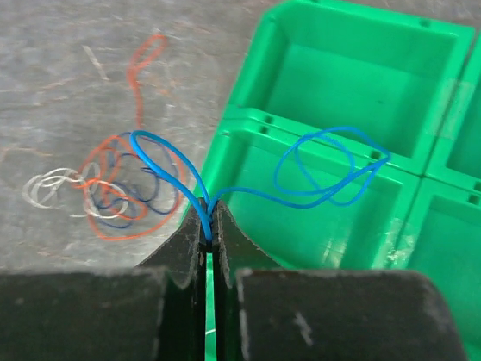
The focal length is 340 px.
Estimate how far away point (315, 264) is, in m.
0.330
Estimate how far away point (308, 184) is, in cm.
34.1
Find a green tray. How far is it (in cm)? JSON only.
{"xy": [331, 62], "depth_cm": 35.2}
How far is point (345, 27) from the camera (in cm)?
29.9
